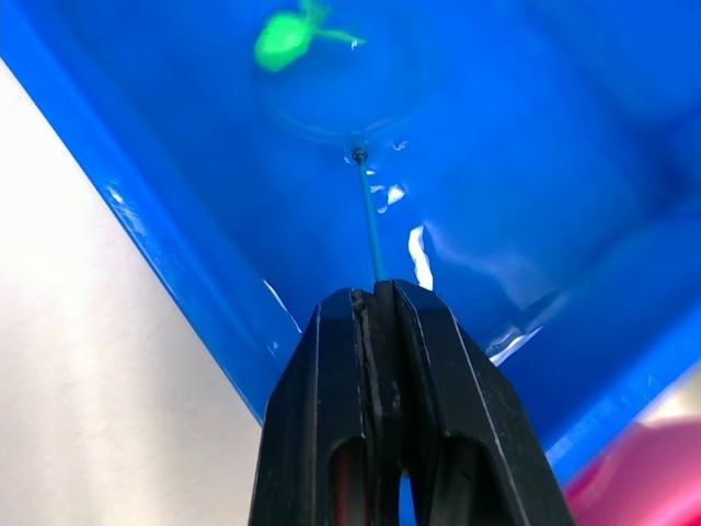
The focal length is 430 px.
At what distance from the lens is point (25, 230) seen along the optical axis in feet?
0.548

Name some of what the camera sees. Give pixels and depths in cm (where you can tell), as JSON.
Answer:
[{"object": "fish", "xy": [287, 38], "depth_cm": 16.0}, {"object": "net", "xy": [371, 224]}]

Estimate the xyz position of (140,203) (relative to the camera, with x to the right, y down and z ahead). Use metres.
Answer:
(-0.049, -0.013, 0.099)

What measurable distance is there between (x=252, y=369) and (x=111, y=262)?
10.0cm

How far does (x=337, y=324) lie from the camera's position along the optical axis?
0.232ft

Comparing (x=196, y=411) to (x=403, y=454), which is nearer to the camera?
(x=403, y=454)

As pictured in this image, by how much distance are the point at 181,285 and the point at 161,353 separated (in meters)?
0.077

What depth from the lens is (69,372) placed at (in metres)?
0.161

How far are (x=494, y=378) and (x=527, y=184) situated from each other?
0.438ft

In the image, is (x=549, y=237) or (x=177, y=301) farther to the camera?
(x=549, y=237)

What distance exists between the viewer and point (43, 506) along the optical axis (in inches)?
5.99

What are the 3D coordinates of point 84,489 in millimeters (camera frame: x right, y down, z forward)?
(-97, 84, 154)

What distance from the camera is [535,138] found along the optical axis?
0.586 feet

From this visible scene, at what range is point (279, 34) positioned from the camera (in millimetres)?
159

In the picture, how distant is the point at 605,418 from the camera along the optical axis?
0.097 m

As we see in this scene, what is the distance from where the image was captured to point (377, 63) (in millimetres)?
170

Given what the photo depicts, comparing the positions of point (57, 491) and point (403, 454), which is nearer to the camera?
point (403, 454)

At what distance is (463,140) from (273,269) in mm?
92
